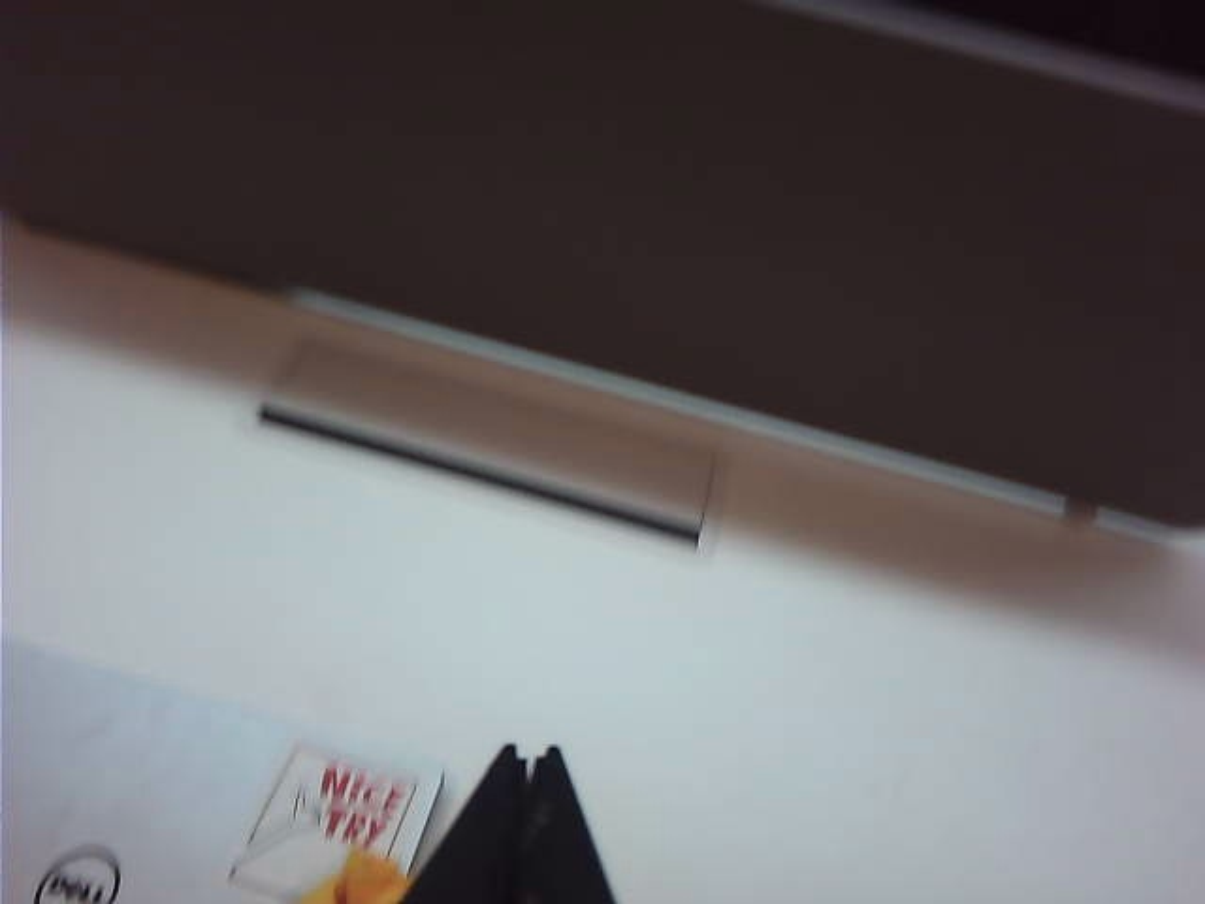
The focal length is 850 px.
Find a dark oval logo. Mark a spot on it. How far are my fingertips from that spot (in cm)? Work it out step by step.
Where the fingertips would meet: pixel (533, 782), depth ≈ 9.6 cm
Dark oval logo: pixel (85, 876), depth ≈ 45.5 cm
Forward = object depth - fingertip depth = 45.5 - 9.6 = 35.9 cm
Right of the fingertips ≈ -27.2 cm
Down from the fingertips ≈ 19.0 cm
Distance = sqrt(forward^2 + right^2 + down^2) = sqrt(35.9^2 + (-27.2)^2 + 19.0^2) = 48.9 cm
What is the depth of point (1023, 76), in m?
0.484
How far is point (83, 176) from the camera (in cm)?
72.2
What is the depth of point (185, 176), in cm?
69.3
